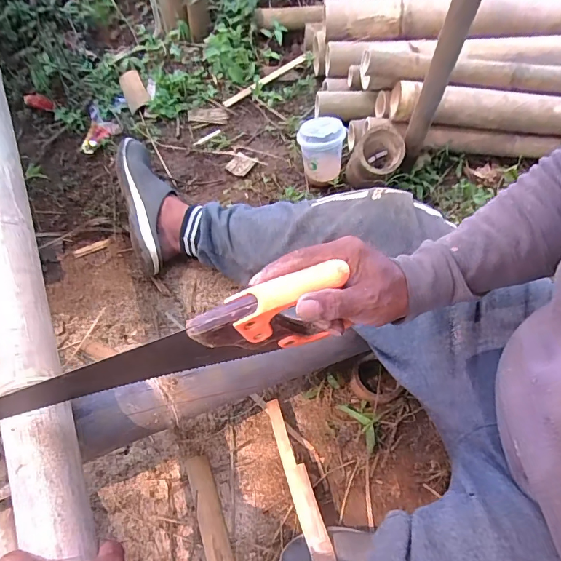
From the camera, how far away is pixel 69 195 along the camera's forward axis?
858 millimetres

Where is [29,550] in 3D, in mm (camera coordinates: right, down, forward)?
(-218, 234, 315)

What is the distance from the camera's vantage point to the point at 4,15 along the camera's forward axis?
42.09 inches

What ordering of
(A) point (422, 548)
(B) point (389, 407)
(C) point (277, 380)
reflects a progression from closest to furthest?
(A) point (422, 548)
(C) point (277, 380)
(B) point (389, 407)

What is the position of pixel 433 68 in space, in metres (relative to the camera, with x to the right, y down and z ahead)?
(0.227, -0.305, 0.685)

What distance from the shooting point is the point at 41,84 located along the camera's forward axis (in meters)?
1.000

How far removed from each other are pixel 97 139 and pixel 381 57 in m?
0.582

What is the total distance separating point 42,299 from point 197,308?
289 millimetres

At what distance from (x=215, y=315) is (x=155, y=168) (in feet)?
2.159

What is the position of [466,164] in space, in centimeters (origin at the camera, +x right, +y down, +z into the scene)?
(37.2, -22.1, 89.4)

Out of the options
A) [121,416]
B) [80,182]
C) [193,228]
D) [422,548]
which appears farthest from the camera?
[80,182]

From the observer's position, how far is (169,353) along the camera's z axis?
1.175 feet

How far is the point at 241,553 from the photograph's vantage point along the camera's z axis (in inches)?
20.03

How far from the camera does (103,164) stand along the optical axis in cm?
90.6

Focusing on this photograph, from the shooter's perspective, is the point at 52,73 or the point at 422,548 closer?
the point at 422,548

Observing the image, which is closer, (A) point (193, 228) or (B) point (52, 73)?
(A) point (193, 228)

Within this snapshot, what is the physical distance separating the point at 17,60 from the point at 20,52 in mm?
22

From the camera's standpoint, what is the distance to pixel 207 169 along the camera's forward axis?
908 mm

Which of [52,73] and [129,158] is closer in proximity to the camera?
[129,158]

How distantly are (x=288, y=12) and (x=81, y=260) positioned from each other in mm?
763

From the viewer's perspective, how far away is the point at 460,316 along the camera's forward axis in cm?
46.4

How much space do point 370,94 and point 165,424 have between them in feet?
2.543

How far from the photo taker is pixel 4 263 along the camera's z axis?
0.457 meters
